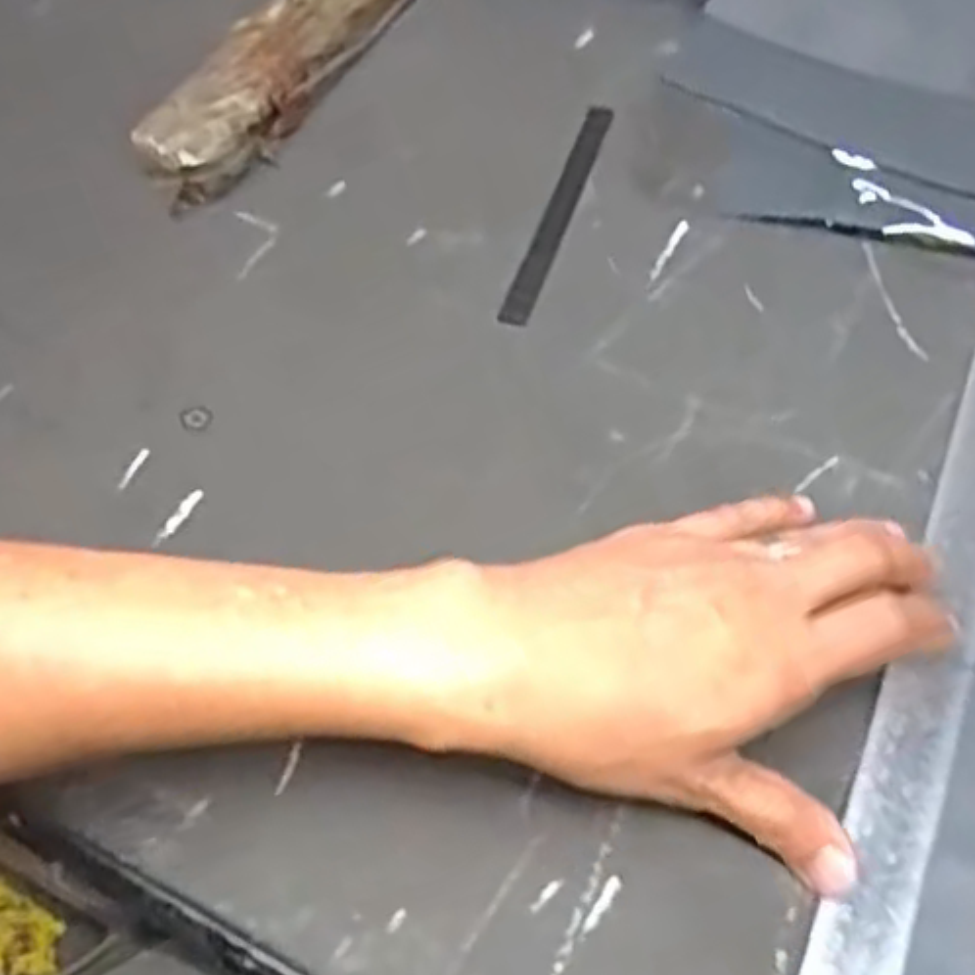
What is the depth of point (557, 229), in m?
0.543
